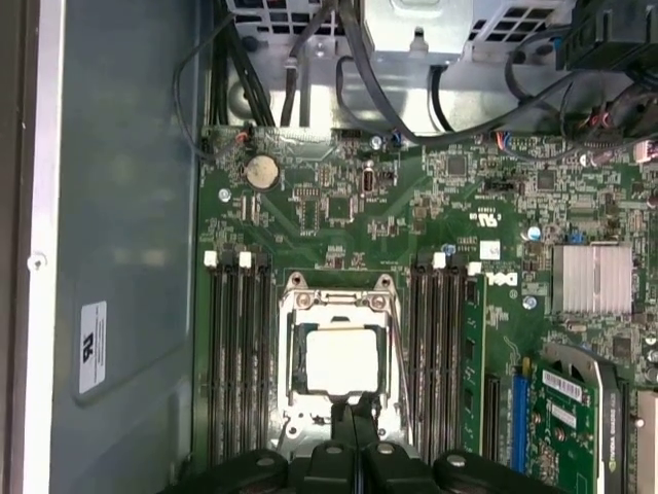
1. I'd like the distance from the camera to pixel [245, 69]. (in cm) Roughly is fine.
27 centimetres
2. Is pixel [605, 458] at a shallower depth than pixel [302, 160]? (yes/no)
yes
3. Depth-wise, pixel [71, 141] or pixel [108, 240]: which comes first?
pixel [71, 141]
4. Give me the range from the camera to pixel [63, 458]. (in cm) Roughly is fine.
13 centimetres
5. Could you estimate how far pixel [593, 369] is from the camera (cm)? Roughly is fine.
19 centimetres
